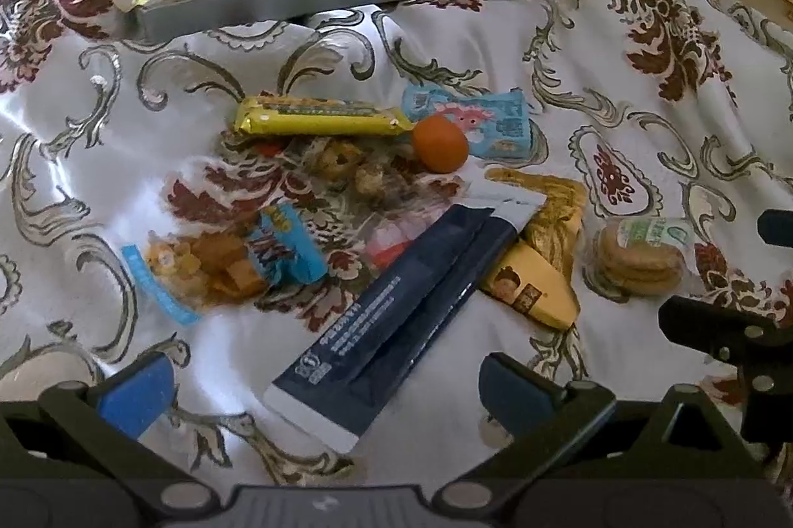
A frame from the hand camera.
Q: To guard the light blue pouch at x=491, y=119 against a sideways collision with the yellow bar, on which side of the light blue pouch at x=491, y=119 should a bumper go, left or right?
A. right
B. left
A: B
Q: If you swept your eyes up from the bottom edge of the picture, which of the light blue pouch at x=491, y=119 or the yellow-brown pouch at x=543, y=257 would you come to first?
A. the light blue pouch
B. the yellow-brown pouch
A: B
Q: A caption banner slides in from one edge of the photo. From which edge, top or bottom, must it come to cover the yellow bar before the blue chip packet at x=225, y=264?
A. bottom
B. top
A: B
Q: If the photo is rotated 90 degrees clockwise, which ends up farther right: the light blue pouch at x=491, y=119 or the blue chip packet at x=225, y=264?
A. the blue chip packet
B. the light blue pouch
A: B
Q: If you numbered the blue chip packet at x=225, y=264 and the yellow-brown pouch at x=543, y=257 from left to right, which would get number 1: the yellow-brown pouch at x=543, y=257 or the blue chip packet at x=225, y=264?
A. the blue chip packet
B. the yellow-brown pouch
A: A
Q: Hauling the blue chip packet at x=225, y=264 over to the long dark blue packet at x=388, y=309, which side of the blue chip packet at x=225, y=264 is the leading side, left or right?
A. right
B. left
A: A
